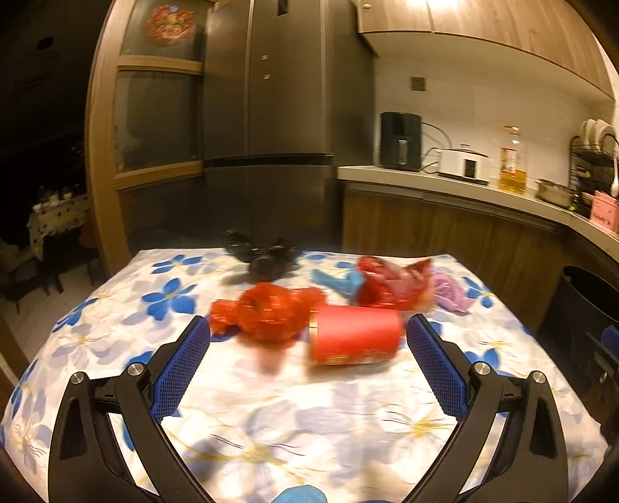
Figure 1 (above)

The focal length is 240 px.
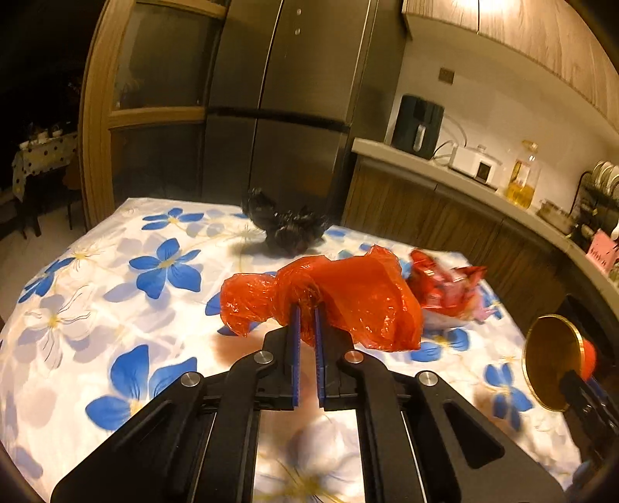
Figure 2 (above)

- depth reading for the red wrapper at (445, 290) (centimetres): 20.4
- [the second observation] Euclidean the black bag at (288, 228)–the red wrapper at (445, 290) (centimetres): 19.7
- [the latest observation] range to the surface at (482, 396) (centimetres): 16.6
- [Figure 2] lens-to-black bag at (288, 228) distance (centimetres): 30.0
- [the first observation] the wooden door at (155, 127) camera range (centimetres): 89.7
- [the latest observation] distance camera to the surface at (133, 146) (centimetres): 75.2
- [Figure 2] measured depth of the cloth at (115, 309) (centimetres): 16.7
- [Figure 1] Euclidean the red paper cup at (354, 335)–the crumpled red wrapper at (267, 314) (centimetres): 7.7
